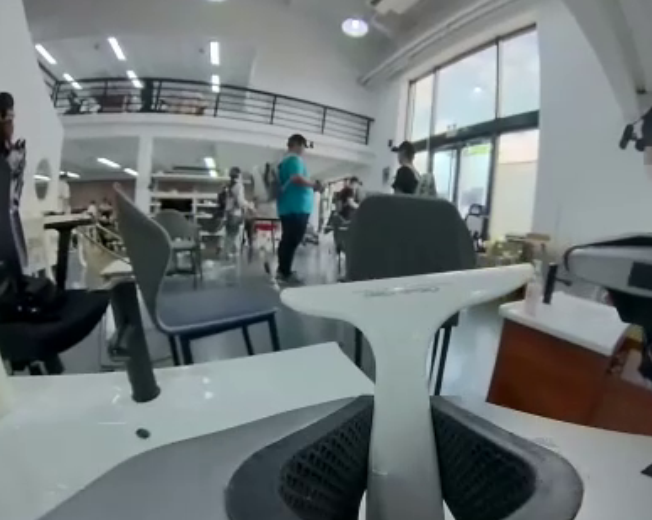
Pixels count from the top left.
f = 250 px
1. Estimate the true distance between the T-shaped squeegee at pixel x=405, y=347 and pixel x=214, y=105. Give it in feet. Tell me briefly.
As the crow flies, the T-shaped squeegee at pixel x=405, y=347 to pixel x=214, y=105 is 20.2 ft.
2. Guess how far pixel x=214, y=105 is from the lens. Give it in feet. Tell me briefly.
Pixel x=214, y=105 sits 15.8 ft from the camera.
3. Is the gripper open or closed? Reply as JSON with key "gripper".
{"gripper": "closed"}
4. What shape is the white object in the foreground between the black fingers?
T-shaped
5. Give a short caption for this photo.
Gripper holding a white tool indoors
